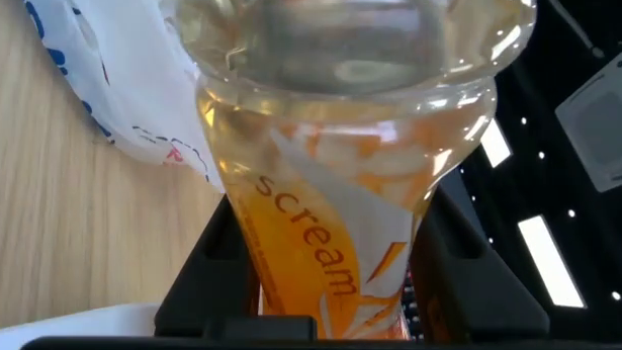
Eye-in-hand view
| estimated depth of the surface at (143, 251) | 22.4 centimeters. |
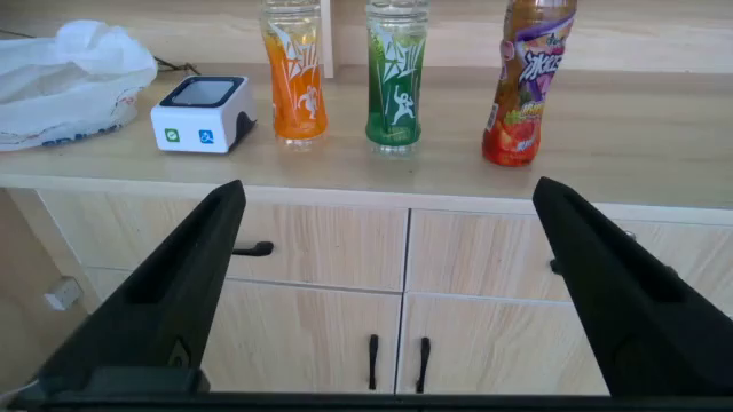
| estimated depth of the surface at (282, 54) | 40.9 centimeters. |
